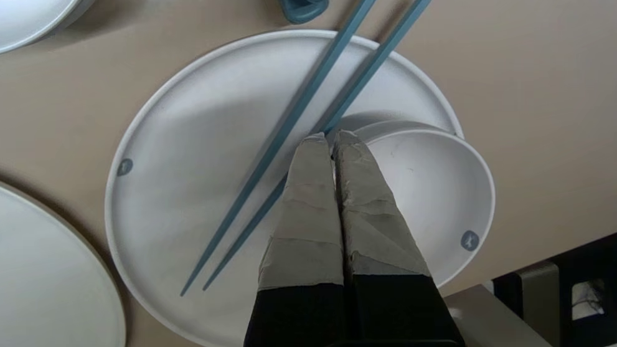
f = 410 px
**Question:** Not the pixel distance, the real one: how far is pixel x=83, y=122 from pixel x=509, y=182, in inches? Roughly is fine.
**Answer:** about 13 in

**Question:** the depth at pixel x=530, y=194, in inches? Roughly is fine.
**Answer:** about 14 in

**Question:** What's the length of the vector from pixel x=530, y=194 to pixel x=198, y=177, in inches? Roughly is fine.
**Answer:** about 11 in

